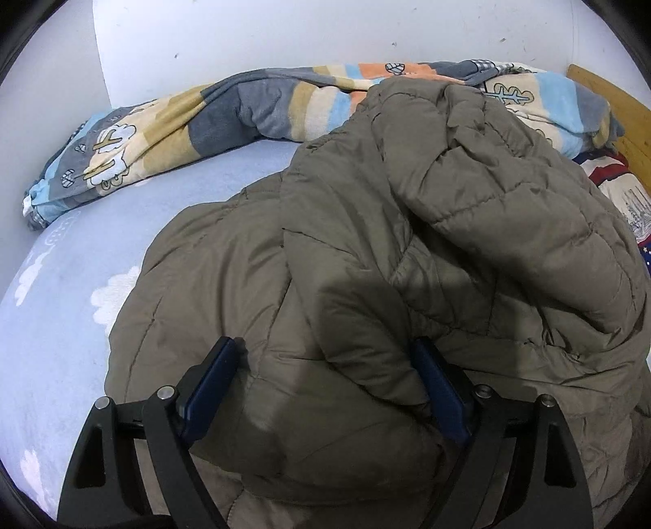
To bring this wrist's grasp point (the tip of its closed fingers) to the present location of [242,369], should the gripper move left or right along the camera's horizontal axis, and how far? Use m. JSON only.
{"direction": "left", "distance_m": 0.035}

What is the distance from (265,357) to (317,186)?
8.1 centimetres

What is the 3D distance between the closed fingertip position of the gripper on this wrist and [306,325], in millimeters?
36

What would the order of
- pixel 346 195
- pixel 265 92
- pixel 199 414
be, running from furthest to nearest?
pixel 265 92, pixel 346 195, pixel 199 414

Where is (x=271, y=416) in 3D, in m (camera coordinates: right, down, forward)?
(-0.020, 0.053, 0.081)

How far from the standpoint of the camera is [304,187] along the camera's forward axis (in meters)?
0.119

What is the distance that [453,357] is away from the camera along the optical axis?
3.84 inches

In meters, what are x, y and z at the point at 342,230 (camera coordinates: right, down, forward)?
(0.007, -0.018, 0.102)

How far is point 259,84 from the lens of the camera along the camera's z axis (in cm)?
31.0

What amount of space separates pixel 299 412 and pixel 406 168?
10.4cm

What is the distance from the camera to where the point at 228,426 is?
0.269 ft

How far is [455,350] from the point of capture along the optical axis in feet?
0.325

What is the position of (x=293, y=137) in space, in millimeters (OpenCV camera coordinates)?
(-52, -225, 371)

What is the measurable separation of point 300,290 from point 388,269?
36 millimetres

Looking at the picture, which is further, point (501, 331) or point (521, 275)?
point (501, 331)

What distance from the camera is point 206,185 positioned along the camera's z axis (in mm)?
314

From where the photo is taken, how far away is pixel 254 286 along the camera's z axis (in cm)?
11.9

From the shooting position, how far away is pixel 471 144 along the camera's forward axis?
3.22 inches

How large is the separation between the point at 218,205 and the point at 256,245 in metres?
0.066

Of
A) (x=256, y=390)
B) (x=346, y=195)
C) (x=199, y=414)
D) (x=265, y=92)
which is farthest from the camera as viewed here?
(x=265, y=92)

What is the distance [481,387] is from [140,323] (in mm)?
166

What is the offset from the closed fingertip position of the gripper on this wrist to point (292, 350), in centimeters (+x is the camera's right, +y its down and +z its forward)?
(-1.2, -0.5, -3.6)

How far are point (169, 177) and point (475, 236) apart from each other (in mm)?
449

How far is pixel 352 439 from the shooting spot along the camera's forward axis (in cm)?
7.4

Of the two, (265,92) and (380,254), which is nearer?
(380,254)

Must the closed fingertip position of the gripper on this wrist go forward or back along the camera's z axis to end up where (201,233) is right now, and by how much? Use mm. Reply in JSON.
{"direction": "forward", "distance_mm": 22}

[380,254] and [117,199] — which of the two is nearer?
[380,254]
